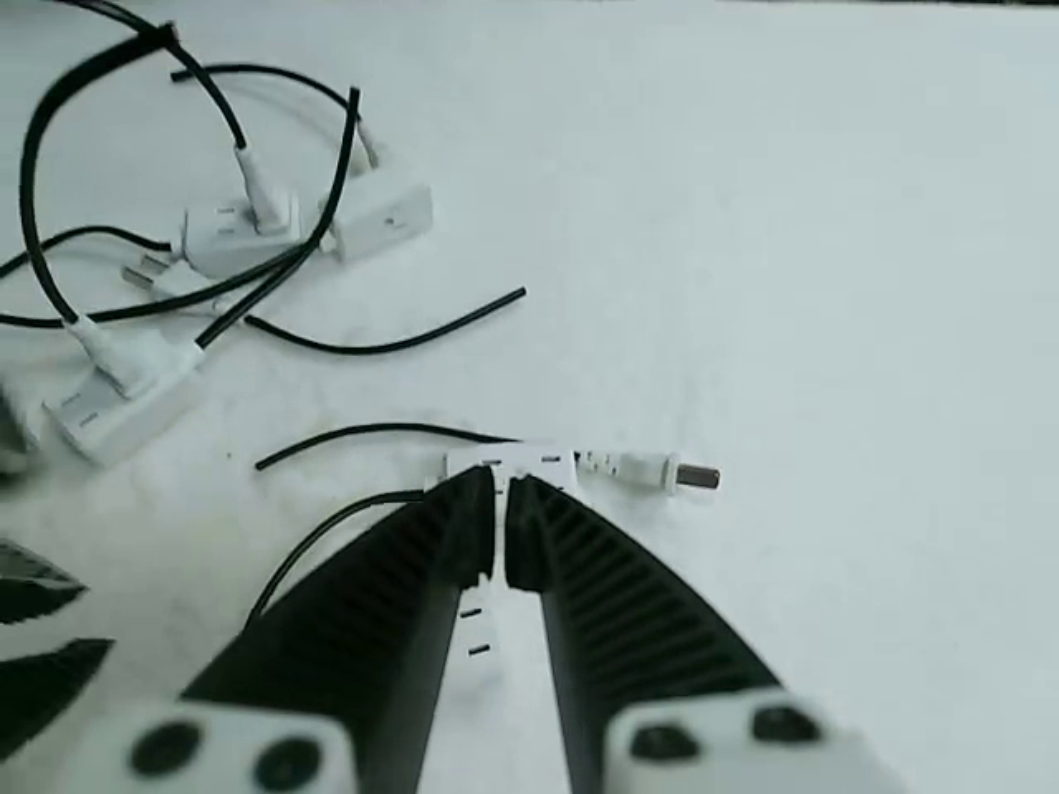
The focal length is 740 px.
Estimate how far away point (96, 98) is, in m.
0.38
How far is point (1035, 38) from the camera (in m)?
0.46
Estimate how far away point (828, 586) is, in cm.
27.6
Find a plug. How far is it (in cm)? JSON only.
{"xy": [664, 472], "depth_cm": 29.3}
